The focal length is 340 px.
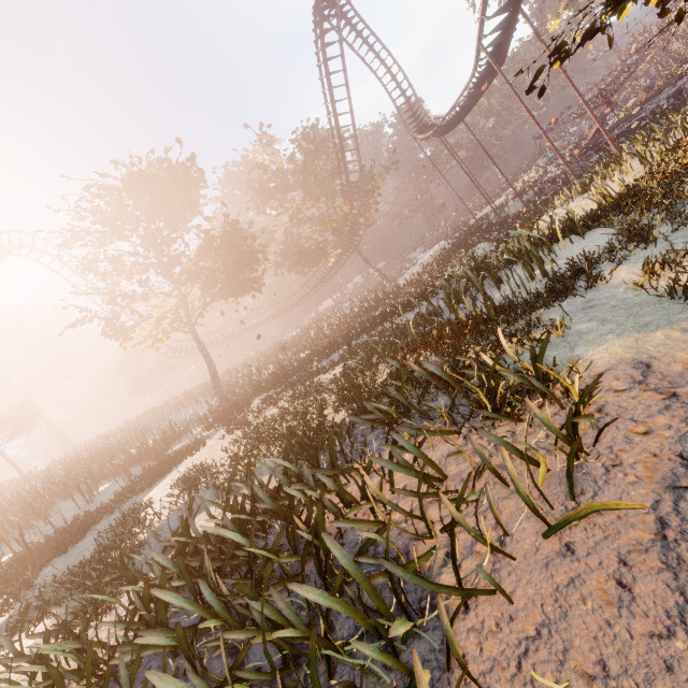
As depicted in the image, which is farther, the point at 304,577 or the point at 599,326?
the point at 599,326

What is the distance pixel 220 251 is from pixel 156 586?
58.7 ft

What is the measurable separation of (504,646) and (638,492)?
1.40 m

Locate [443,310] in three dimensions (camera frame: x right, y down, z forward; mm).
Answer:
(3523, -1200, 12188)

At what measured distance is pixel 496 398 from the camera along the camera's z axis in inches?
167

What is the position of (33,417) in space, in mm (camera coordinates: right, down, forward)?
(-34119, 8101, 37844)

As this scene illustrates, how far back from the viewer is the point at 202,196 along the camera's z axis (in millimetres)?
22047

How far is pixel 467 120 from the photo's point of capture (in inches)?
3044

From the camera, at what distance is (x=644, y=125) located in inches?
870

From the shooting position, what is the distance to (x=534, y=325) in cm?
601

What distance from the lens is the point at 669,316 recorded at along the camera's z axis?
14.2 ft

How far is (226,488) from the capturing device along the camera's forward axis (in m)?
7.36

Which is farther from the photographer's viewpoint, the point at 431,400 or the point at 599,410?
the point at 431,400

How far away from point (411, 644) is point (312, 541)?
125 centimetres

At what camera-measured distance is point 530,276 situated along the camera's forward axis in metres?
8.88

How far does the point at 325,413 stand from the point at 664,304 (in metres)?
6.86

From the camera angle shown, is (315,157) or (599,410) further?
(315,157)

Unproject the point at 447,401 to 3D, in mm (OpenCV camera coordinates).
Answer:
(1624, 901, 5387)

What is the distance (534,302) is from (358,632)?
614 cm

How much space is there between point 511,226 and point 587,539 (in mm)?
29526

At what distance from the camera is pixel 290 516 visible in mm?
4555

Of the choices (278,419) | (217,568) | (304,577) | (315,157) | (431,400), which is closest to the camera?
(304,577)

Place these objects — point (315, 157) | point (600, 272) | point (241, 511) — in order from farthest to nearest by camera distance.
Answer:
1. point (315, 157)
2. point (600, 272)
3. point (241, 511)
